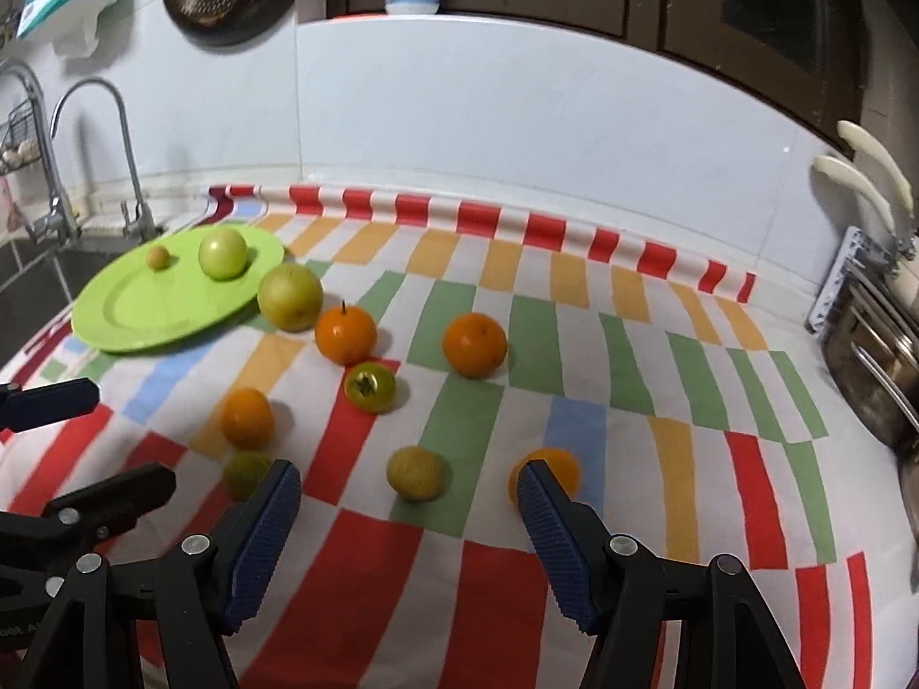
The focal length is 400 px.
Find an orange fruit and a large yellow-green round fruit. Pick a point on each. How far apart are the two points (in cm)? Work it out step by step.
Orange fruit: pixel (473, 340), depth: about 24.0 cm
Large yellow-green round fruit: pixel (290, 296), depth: about 26.2 cm
Gap across the image: about 12.4 cm
Depth gap = 26.2 - 24.0 = 2.2 cm
Total distance = sqrt(gap across the image^2 + depth gap^2) = sqrt(12.4^2 + 2.2^2) = 12.6 cm
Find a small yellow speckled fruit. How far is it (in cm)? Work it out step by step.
Location: (415, 473)
Opposite edges: (387, 473), (444, 473)
Apparent size = 444 - 387 = 57 px
Real size: about 2.7 cm
Depth = focal length * real size / apparent size = 400 * 2.7 / 57 = 18.9 cm
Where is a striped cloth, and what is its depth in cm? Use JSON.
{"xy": [404, 622], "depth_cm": 14.2}
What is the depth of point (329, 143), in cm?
42.0
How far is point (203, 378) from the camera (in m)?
0.247
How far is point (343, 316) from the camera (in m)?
0.248
